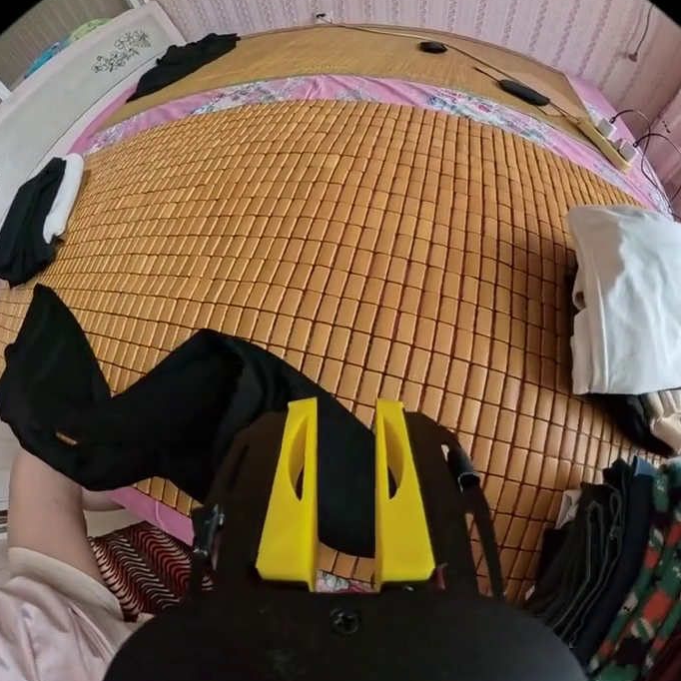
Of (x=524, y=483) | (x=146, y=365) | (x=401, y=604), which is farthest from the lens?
(x=146, y=365)

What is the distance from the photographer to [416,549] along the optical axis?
5.1 centimetres

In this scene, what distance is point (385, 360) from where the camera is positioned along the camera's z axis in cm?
28.0

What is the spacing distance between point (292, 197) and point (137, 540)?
618mm

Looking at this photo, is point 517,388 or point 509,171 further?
point 509,171

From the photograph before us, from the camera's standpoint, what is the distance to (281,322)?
0.30m

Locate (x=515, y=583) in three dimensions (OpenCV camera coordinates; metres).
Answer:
(0.192, 0.248, 0.184)

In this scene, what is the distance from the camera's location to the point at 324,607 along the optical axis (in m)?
0.04

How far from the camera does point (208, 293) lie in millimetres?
334

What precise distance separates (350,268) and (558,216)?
331mm

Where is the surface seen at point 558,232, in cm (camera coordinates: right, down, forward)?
(30.4, -17.2, 31.9)

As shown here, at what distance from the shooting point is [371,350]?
0.931ft

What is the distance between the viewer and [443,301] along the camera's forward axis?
0.974ft

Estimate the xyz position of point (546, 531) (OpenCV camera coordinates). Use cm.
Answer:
(21.9, 18.7, 19.5)

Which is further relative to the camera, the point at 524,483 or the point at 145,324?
the point at 145,324

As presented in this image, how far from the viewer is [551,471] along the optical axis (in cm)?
22.2

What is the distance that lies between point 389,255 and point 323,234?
86 millimetres

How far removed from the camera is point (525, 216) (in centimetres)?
33.2

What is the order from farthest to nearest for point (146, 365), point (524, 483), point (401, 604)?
point (146, 365) → point (524, 483) → point (401, 604)

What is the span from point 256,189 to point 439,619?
0.47 metres

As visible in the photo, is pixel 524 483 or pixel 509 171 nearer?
pixel 524 483

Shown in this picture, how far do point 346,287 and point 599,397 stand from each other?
0.33 m

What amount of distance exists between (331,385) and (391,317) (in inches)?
3.79
